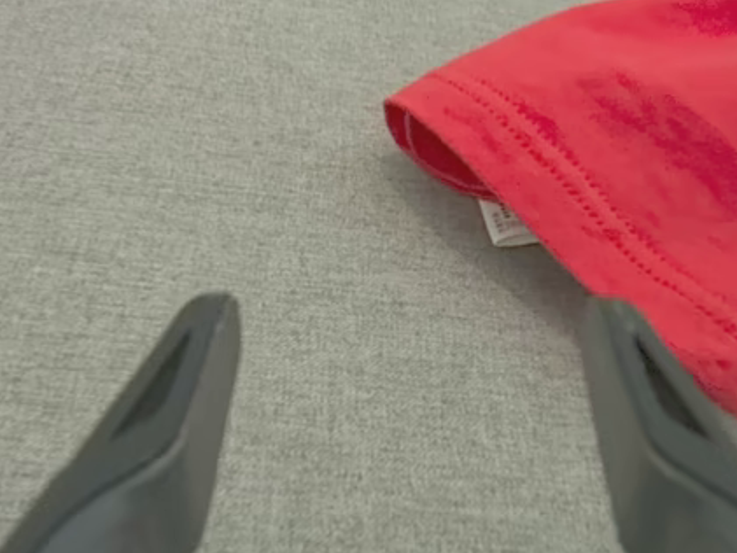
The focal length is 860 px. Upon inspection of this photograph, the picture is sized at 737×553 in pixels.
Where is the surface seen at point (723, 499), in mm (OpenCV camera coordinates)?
(31, 20, 74)

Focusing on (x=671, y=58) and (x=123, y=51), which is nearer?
(x=671, y=58)

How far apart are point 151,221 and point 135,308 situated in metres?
0.027

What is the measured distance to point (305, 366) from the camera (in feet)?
0.582

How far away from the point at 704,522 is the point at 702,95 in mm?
136

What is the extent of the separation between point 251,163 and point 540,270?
3.05 inches

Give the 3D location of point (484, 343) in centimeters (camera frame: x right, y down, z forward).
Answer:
(2.6, 1.5, 18.9)

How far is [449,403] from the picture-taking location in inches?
6.95

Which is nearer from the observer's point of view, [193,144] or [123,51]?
[193,144]

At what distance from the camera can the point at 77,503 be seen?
2.95 inches

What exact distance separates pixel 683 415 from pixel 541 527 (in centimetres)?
8.2

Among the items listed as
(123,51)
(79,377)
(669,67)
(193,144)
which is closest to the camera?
(79,377)

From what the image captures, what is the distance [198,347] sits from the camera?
0.094 metres

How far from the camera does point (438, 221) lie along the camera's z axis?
21.4 cm

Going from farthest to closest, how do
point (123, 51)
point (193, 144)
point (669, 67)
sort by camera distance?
point (123, 51) → point (193, 144) → point (669, 67)

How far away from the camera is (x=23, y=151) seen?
0.210m

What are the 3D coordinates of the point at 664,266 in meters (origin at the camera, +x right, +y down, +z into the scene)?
(0.063, -0.002, 0.180)

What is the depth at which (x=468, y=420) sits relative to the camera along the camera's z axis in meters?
0.174

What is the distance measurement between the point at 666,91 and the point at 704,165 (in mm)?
19

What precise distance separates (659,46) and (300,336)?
0.112 meters

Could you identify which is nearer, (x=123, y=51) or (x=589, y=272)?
(x=589, y=272)

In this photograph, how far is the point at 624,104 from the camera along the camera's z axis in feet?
0.621

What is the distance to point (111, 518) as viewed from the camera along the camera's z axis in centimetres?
7.4
